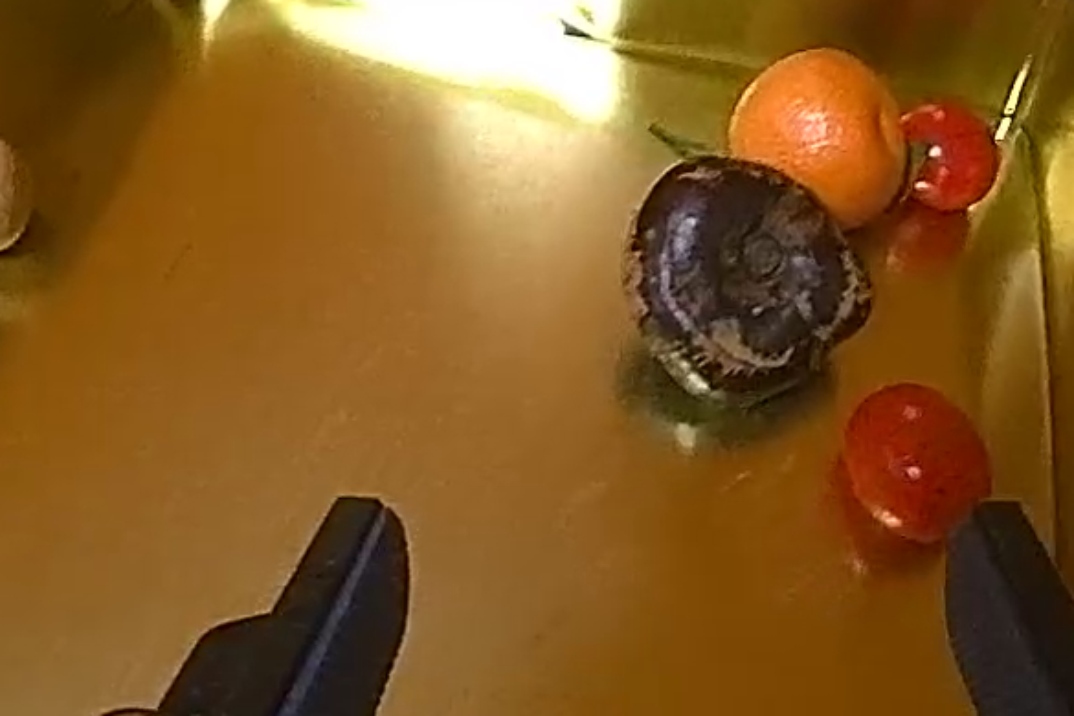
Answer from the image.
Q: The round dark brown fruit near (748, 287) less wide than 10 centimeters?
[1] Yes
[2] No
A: [1] Yes
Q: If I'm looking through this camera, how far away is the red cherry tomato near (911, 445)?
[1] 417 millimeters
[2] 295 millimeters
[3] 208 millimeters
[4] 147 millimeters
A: [3] 208 millimeters
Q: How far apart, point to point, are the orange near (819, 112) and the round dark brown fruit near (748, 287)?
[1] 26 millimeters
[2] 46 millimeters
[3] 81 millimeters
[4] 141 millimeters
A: [2] 46 millimeters
